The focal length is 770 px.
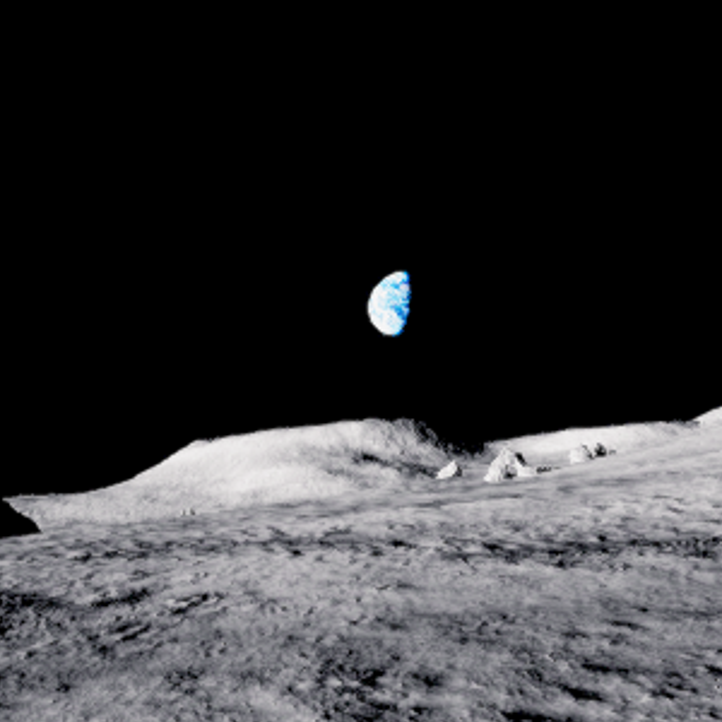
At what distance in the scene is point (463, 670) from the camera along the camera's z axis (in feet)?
35.1

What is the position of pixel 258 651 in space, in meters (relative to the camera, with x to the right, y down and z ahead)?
(-1.81, 5.31, 13.50)

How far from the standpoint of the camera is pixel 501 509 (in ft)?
141

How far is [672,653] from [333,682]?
4.87 meters

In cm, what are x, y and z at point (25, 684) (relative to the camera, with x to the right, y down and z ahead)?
(-561, 554, 1279)

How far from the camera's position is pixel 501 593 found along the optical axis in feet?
55.6

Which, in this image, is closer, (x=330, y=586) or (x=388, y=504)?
(x=330, y=586)

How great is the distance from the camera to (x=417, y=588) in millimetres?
18970

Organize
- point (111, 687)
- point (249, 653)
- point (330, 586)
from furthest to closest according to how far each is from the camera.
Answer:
point (330, 586) → point (249, 653) → point (111, 687)

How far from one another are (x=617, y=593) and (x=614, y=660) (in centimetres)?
547

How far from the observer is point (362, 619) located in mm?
15483

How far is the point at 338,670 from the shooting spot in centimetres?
1148

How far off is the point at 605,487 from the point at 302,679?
130ft

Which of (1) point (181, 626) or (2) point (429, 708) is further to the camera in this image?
(1) point (181, 626)

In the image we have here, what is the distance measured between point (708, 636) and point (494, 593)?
6.45 meters

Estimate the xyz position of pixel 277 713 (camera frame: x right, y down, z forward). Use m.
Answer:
(-1.05, 4.60, 9.57)

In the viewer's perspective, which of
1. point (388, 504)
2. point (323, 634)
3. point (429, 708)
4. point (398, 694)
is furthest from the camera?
point (388, 504)

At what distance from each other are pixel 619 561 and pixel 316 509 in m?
58.5

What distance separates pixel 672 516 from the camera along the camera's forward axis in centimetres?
2975

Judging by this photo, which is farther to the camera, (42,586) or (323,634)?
(42,586)

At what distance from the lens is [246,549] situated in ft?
121

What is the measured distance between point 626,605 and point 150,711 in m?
8.83

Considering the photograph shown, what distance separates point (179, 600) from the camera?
2131 centimetres
